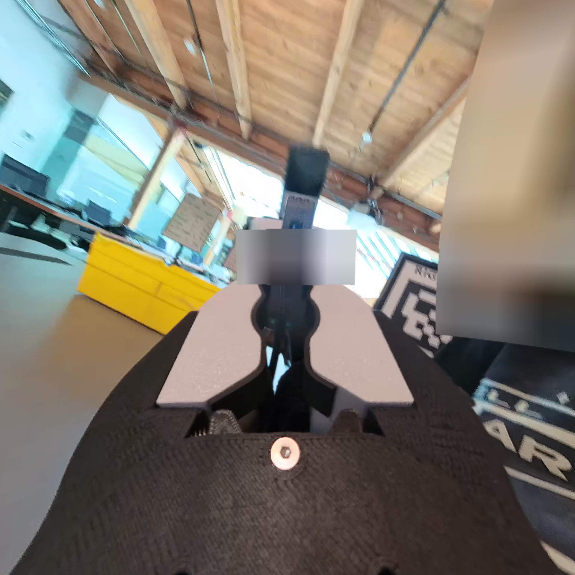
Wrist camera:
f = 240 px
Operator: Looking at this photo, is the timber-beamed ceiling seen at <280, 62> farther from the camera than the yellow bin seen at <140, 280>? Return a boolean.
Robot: True
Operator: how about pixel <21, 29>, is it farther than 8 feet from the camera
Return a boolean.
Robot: True
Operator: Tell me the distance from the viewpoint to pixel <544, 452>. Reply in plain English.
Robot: About 0.5 feet.
